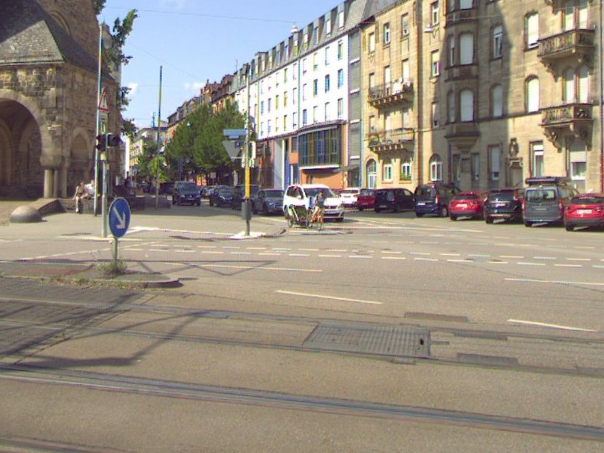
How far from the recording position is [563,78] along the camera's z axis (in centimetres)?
4236

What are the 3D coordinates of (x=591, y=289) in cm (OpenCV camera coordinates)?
(394, 80, 1135)

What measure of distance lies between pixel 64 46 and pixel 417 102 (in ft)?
101

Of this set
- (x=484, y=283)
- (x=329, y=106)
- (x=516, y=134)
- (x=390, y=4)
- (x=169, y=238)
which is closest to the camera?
(x=484, y=283)

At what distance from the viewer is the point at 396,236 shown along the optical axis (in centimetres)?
2282

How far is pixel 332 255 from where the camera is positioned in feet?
51.4

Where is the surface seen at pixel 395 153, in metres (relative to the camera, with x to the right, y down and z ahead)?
(7.12, -5.61, 60.36)

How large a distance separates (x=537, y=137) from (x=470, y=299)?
3682cm

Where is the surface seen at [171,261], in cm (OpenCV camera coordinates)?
(-232, 61, 1300)

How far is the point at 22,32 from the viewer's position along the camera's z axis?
109ft

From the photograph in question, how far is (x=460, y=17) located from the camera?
50093mm

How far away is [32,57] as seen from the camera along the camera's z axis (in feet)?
105

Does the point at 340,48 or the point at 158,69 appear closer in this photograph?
the point at 158,69

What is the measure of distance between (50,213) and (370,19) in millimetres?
43642

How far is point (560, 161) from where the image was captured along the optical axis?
42572mm

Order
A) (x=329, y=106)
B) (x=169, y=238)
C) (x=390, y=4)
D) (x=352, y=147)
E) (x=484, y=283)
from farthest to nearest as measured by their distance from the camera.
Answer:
(x=329, y=106)
(x=352, y=147)
(x=390, y=4)
(x=169, y=238)
(x=484, y=283)

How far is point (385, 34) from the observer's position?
62.1m

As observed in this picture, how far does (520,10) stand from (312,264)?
119ft

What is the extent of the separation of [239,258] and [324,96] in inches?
2514

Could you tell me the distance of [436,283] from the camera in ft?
37.6

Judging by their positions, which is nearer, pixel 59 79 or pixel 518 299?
pixel 518 299

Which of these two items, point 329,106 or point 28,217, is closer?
point 28,217

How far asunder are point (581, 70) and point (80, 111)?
26021 millimetres
